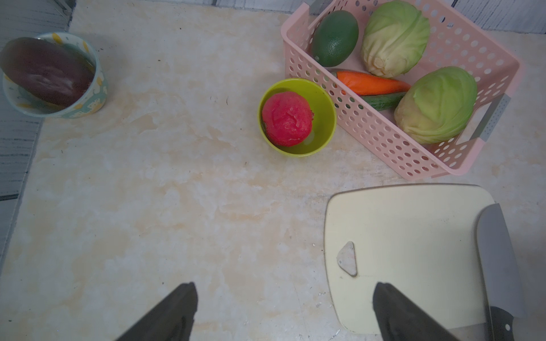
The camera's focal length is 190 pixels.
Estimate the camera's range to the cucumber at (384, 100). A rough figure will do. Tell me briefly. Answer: Approximately 305 millimeters.
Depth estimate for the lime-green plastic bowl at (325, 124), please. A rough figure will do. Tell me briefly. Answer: About 281 millimeters.
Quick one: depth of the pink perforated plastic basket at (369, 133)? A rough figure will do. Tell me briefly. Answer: The pink perforated plastic basket at (369, 133) sits about 277 millimeters away.
